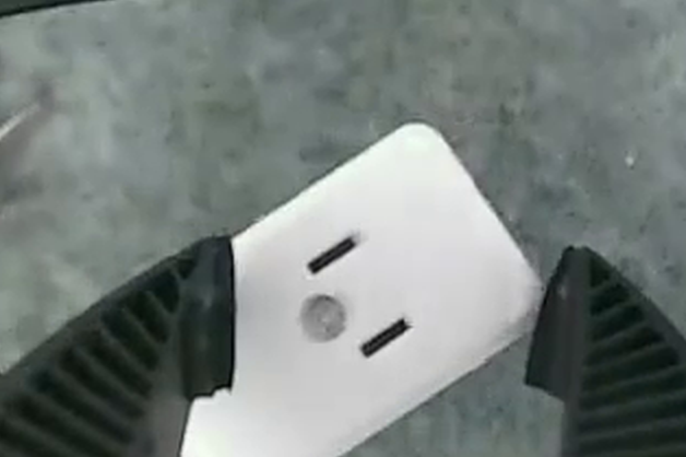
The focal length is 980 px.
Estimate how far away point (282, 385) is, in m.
0.12
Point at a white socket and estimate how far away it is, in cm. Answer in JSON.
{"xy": [355, 335], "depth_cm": 12.2}
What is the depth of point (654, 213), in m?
0.14
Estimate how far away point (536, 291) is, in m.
0.12
